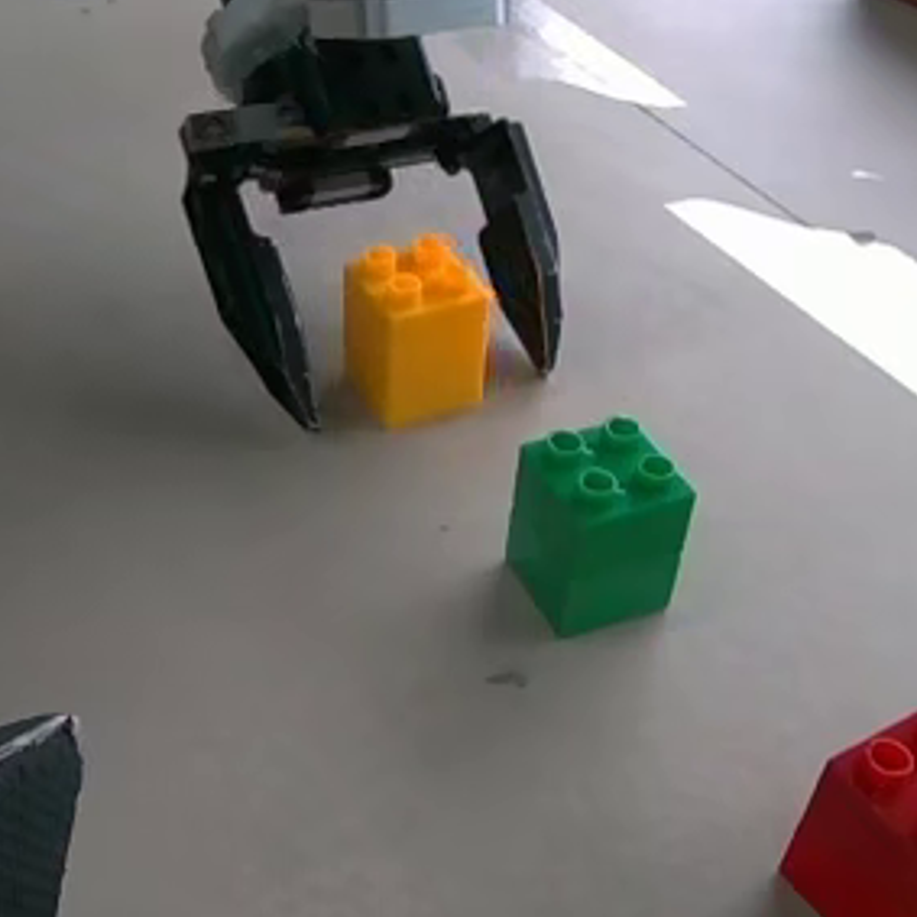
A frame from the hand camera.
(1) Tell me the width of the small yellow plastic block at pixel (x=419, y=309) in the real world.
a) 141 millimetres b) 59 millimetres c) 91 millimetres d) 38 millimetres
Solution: d
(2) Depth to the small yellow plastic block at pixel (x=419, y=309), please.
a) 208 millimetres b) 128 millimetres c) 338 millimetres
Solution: c
